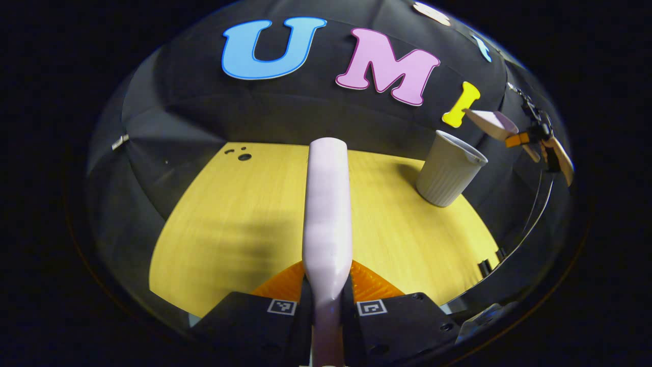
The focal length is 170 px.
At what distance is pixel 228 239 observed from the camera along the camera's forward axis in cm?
30.0

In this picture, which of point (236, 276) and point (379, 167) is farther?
point (379, 167)

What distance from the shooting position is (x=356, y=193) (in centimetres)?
48.3

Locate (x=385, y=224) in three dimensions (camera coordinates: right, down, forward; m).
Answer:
(0.160, 0.114, 0.400)

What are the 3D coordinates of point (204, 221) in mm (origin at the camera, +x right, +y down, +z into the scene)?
(-303, 99, 316)

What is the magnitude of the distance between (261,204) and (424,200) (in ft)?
1.734

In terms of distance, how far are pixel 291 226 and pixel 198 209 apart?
10.43 inches

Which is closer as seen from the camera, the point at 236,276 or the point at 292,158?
the point at 236,276

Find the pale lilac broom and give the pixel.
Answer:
(327,204)

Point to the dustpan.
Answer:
(491, 124)

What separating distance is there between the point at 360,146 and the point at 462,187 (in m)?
0.456

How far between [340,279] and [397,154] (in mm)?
728

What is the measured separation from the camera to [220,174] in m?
0.463

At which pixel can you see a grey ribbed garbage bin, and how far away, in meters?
(448,168), 0.402 meters

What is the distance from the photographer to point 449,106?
0.448 m

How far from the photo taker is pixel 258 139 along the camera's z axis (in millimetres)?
606

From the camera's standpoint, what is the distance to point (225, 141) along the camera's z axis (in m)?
0.588

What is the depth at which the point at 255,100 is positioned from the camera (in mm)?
445

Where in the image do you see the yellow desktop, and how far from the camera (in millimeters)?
(229,224), 332 millimeters

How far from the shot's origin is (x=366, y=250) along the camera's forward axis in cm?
33.2

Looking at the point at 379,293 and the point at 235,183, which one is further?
the point at 235,183
